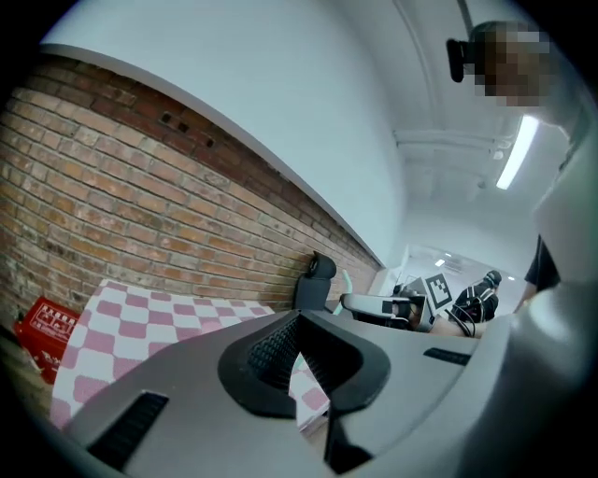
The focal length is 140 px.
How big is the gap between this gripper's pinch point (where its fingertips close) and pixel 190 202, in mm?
565

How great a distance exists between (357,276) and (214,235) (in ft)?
5.747

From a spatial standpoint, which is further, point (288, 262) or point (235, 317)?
point (288, 262)

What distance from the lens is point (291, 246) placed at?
0.845 metres

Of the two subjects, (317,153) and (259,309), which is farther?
(259,309)

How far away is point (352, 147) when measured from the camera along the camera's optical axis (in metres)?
0.775

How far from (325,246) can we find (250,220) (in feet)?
2.090

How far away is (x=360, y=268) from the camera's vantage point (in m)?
1.753

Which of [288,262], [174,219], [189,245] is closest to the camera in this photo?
[174,219]

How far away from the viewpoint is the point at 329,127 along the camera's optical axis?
1.989 ft

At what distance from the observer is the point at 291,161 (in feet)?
1.736

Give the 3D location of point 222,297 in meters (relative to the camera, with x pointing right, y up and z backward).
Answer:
(-0.374, -0.286, -0.623)

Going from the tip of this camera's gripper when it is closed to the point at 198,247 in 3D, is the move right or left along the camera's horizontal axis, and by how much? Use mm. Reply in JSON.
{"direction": "left", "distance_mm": 413}

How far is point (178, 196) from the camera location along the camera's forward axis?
41.0 cm

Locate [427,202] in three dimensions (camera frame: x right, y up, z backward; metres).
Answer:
(2.636, 0.774, -2.235)

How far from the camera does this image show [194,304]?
48.2 cm

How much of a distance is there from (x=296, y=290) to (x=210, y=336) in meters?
0.688

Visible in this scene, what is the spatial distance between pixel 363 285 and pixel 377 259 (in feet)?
1.710

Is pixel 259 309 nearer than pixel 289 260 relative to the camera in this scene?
Yes

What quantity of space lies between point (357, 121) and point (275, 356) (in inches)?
46.18

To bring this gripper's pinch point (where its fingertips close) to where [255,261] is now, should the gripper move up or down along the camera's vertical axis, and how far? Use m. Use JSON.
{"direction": "down", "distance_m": 0.060}

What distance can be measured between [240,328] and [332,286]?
138.1cm

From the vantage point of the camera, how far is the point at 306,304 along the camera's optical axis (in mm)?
811

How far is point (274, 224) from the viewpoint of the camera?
2.374 feet

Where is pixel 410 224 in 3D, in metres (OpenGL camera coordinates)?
(2.233, 0.306, -2.365)

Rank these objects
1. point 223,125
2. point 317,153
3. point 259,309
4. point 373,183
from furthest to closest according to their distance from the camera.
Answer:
1. point 373,183
2. point 259,309
3. point 317,153
4. point 223,125

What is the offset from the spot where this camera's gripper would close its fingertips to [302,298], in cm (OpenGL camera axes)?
(1.4, -27.3, -64.2)
